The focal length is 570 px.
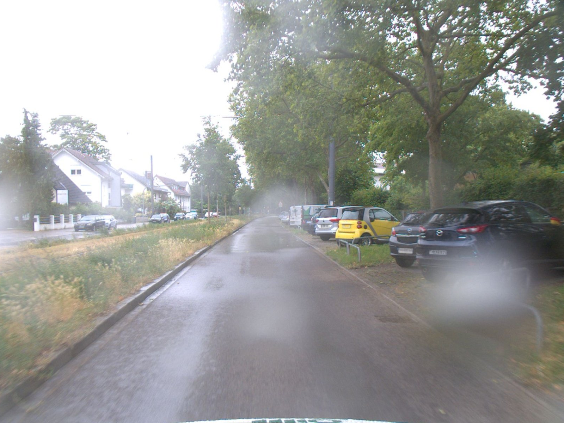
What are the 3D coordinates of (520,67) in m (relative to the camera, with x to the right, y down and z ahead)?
(6.42, -3.70, 15.47)

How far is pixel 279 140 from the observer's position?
51758 mm

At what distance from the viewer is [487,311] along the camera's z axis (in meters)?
8.06

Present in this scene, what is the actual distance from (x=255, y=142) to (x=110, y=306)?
40.4 m

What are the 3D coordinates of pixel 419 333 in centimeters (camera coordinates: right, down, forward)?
(171, 145, 714)

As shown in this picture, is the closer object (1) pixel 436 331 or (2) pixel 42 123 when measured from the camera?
(1) pixel 436 331

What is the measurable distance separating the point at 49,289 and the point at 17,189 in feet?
161

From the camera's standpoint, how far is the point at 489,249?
33.5 ft

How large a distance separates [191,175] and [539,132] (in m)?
22.0

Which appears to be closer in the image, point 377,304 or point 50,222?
point 377,304

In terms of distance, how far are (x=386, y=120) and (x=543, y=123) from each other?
1316 cm

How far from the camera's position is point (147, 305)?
29.4 feet

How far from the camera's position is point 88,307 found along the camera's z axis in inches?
312

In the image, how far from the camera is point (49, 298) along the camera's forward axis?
7.25 m

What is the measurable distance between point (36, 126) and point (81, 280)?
5403 cm

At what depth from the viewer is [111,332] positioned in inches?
274

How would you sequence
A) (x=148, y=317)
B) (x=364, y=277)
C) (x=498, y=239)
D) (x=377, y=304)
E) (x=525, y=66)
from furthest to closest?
(x=525, y=66)
(x=364, y=277)
(x=498, y=239)
(x=377, y=304)
(x=148, y=317)

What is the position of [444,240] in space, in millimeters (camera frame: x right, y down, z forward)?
(3022, 515, 10683)

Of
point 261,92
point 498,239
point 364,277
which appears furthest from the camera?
point 261,92

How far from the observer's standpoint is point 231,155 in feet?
134

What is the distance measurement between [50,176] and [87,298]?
48935 mm

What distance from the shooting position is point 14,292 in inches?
282

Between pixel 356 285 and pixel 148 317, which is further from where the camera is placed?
pixel 356 285
